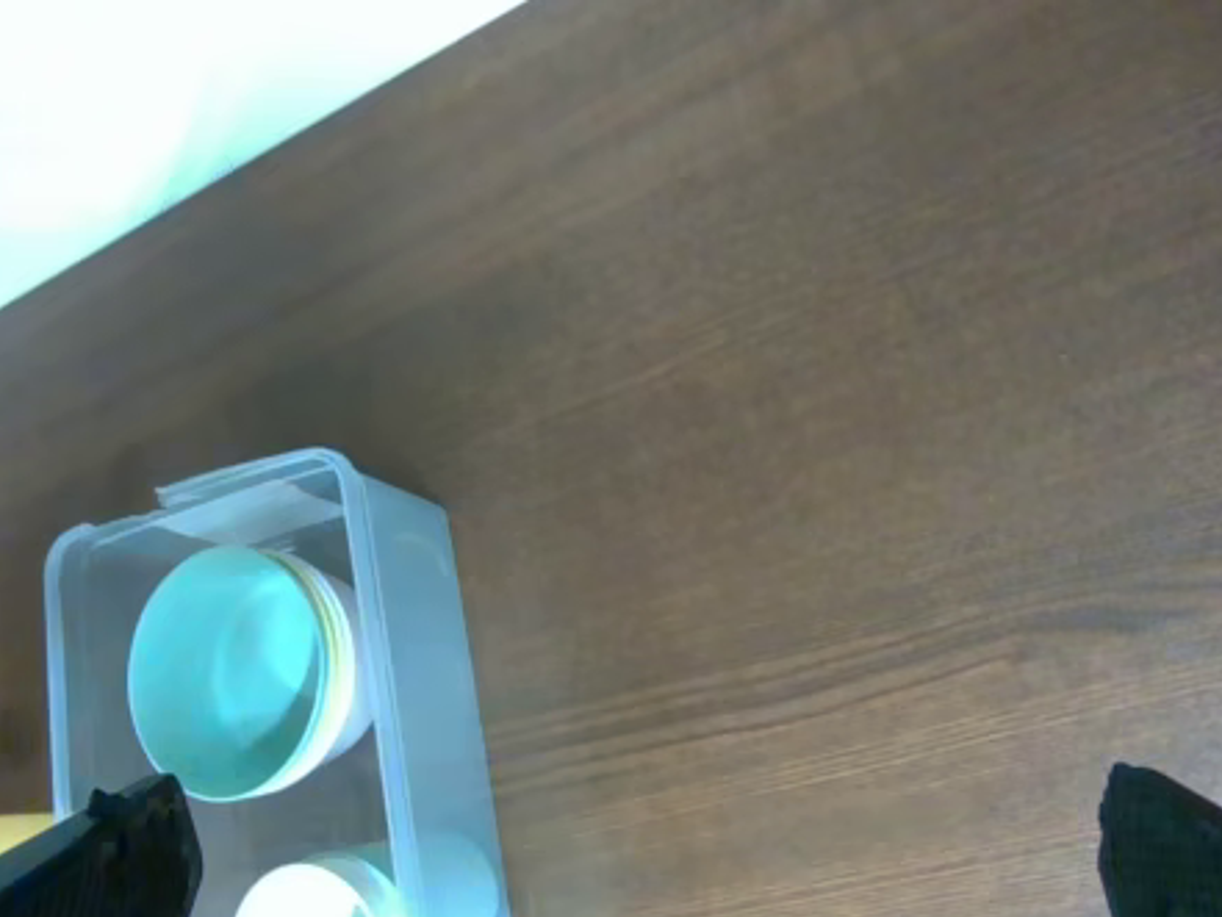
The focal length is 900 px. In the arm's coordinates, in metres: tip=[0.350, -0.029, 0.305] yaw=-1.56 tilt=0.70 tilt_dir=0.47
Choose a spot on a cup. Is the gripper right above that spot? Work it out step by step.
Cup: at (250, 702)
Going straight down, the gripper lands at: (884, 704)
Offset right in the image ~ -0.321 m
Offset up in the image ~ -0.006 m
Image right, in the arm's axes = (cos(yaw), sin(yaw)) = (cos(-1.56), sin(-1.56)) = (0.011, -1.000)
Image up, in the arm's axes = (-sin(yaw), cos(yaw)) = (1.000, 0.011)
Move = offset right * image right + offset up * image up = -0.321 * (0.011, -1.000) + (-0.006) * (1.000, 0.011) = (-0.010, 0.321) m
New position = tip + move = (0.350, -0.029) + (-0.010, 0.321) = (0.340, 0.292) m
Length of the move = sqrt((-0.010)**2 + 0.321**2) = 0.321 m
Lined up (within 0.02 m)? 0.321 >= 0.02, so no
